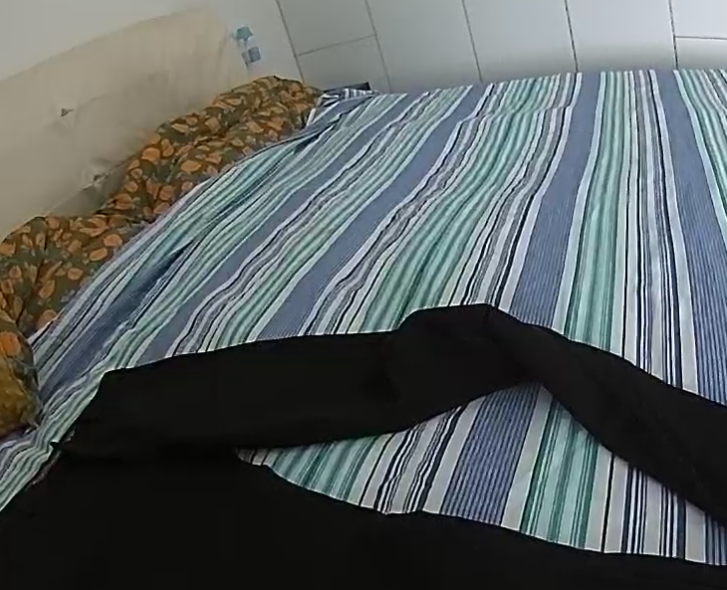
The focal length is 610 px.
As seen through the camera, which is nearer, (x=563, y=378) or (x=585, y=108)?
(x=563, y=378)

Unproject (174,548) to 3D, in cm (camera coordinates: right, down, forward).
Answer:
(-17.1, 21.3, 48.9)

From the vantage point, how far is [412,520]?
0.445m

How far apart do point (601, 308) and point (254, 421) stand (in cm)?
38.6

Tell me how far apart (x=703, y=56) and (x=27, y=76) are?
87.08 inches

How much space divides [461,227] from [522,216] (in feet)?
0.295

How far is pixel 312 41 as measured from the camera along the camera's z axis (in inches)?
103.31

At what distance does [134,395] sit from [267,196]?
630mm

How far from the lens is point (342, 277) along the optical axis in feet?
2.870

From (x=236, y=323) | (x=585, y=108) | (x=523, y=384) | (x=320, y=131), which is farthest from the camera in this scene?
(x=320, y=131)

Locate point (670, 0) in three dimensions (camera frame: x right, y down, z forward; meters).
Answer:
(1.080, -1.203, 1.943)

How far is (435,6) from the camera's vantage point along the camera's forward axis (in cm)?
234.1

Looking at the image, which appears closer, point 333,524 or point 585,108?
point 333,524

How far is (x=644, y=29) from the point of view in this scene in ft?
6.739

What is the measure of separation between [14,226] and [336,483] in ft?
3.455

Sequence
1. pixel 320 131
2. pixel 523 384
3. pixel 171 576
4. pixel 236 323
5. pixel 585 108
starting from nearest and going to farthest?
pixel 171 576
pixel 523 384
pixel 236 323
pixel 585 108
pixel 320 131

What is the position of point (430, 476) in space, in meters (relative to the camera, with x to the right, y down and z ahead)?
(0.056, 0.151, 0.497)

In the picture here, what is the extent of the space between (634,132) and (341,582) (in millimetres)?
1043

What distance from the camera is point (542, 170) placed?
41.56 inches

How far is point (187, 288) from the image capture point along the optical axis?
1.001 meters

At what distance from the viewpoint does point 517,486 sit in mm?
458

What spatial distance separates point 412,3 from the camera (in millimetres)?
2369

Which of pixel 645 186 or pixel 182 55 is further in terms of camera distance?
pixel 182 55
